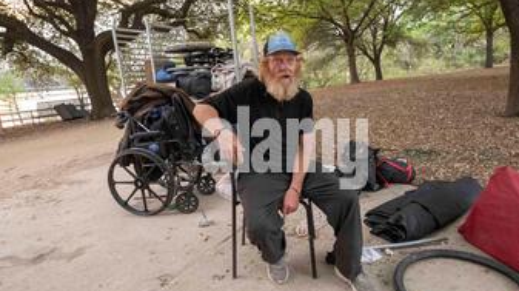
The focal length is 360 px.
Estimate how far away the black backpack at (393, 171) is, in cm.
344.9
